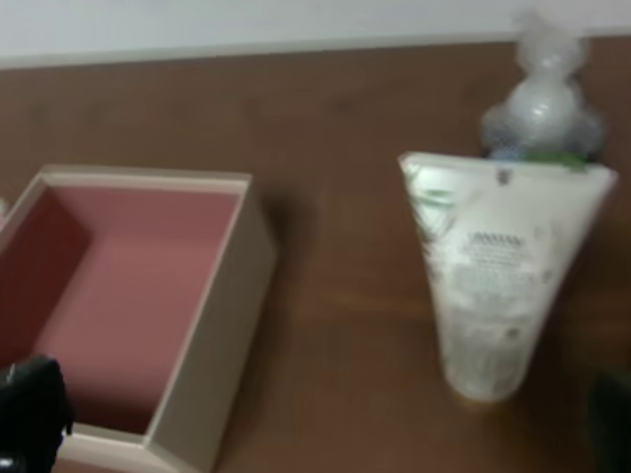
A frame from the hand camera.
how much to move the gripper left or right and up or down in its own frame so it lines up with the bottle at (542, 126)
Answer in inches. It's 5.5 in to the right and 0.9 in down in the gripper's frame.
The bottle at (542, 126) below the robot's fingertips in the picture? No.
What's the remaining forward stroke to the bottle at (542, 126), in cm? Looks like 26.1 cm.
